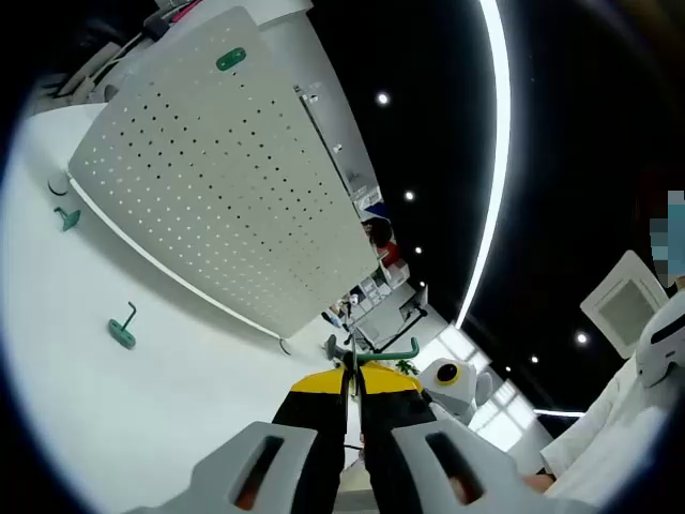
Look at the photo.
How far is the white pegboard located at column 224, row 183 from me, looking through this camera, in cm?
About 30.6 cm.

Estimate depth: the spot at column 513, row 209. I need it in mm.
2098 mm from the camera.

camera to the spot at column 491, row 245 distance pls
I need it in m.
I'd say 2.294 m.

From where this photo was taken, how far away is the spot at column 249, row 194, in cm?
Maybe 34.3 cm.

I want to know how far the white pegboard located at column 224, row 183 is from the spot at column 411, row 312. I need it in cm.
Roughly 225.3 cm.

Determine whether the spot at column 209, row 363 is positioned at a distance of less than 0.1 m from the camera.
No.

